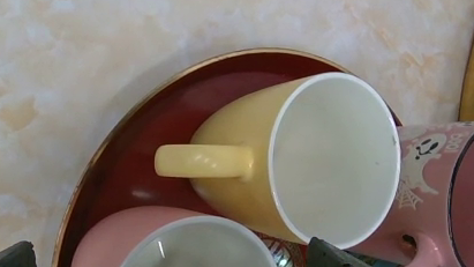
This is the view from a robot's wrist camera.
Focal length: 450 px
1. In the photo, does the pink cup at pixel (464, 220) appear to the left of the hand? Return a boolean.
false
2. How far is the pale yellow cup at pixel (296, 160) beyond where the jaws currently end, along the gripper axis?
approx. 0.104 meters
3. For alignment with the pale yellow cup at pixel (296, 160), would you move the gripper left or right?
right
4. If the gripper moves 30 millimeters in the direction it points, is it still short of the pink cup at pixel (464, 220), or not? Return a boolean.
true
